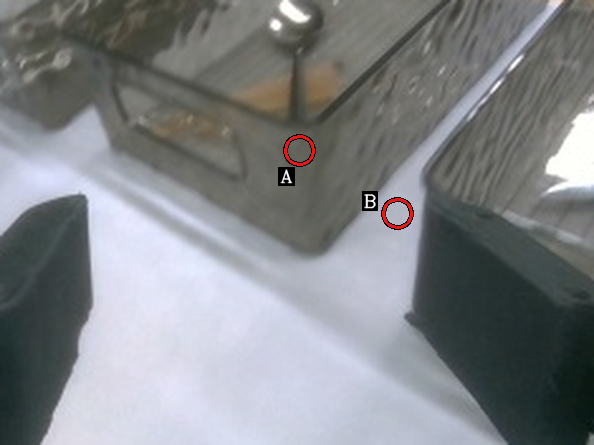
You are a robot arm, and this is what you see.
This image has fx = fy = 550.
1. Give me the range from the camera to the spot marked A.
202 mm
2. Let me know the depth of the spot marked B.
266 mm
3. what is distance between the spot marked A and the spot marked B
81 mm
